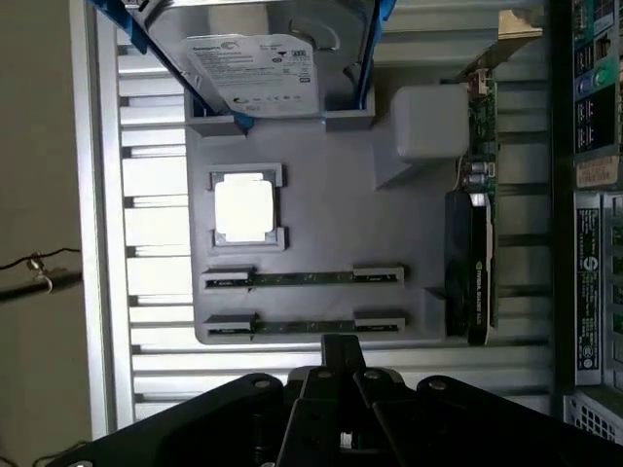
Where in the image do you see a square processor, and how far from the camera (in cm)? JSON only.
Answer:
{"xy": [242, 207], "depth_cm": 28.0}

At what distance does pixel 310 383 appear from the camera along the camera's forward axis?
106mm

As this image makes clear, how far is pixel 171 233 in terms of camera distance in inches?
11.98

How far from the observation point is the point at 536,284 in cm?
29.6

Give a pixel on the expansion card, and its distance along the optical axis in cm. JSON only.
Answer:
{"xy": [473, 258], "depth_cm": 21.8}

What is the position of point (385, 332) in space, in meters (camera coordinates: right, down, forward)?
(0.053, 0.067, 0.272)

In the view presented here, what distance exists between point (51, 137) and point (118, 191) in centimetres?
116.6

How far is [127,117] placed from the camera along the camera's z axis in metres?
0.304

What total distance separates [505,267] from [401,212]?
94 mm

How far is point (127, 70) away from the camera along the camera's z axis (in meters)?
0.303

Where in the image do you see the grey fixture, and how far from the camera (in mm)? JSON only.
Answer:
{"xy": [330, 209], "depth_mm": 291}

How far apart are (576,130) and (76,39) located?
385mm

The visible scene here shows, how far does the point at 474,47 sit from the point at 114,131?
0.951 feet

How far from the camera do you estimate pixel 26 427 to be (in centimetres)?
126.2

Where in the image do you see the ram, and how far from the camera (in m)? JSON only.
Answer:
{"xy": [302, 325], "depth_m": 0.289}

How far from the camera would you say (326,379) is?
0.109m

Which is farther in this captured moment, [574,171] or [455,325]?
[574,171]

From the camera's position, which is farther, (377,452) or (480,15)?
(480,15)

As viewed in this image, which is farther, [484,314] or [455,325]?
[455,325]

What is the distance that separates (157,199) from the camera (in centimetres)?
30.5

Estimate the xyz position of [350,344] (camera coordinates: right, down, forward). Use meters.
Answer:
(0.015, 0.040, 0.145)

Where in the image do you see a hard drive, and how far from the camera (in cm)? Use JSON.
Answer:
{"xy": [258, 74], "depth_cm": 20.8}
